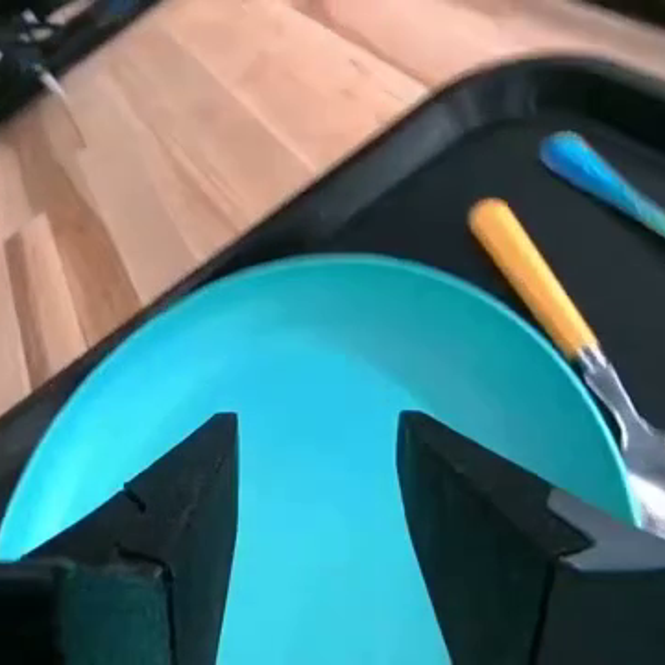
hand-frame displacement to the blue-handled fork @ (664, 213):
15.7 centimeters to the right, then 1.5 centimeters up, then 15.9 centimeters forward
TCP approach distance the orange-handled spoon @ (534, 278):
15.5 centimeters
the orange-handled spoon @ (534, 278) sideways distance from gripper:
10.4 centimeters to the right
